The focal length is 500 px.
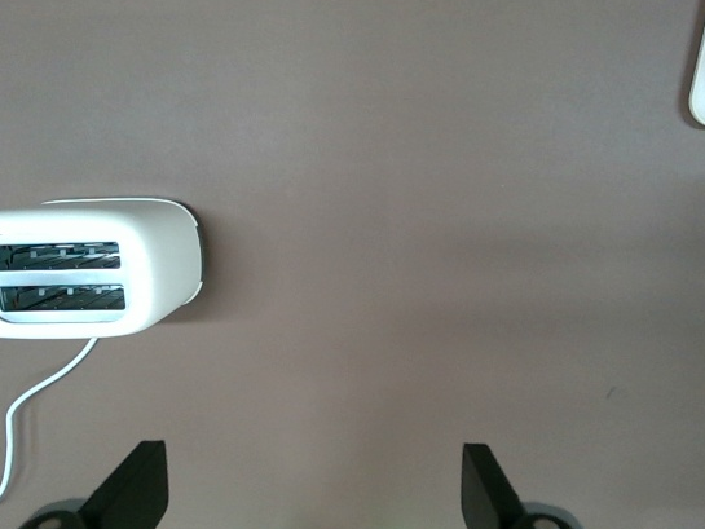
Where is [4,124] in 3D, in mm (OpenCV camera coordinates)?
(-427, -171, 611)

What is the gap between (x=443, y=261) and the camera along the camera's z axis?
636 millimetres

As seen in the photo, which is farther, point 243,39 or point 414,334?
point 414,334

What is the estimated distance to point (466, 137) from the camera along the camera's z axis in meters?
0.610

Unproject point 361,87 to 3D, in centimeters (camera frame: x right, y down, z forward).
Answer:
(1.1, -20.9, 60.1)

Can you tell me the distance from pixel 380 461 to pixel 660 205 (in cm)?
48.9

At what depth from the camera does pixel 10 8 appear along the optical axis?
1.929ft

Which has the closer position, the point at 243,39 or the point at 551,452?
the point at 243,39

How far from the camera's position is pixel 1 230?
0.486 meters

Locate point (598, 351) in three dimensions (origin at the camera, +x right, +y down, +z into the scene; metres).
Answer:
(0.322, 0.114, 0.654)

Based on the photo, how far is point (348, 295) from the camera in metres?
0.644

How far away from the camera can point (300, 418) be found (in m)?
0.674

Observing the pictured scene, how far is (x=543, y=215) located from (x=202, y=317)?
453mm

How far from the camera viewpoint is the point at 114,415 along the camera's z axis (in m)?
0.676

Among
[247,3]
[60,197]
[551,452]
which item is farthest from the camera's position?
[551,452]

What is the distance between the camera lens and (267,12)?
1.925 feet

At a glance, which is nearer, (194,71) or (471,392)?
(194,71)

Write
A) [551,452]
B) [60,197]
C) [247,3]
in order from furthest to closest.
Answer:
[551,452], [60,197], [247,3]

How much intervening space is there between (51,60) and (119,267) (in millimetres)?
284

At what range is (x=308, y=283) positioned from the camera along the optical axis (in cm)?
64.2

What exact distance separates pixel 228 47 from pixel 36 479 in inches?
25.52

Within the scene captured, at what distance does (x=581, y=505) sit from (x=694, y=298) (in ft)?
1.056

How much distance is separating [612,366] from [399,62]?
0.474 m
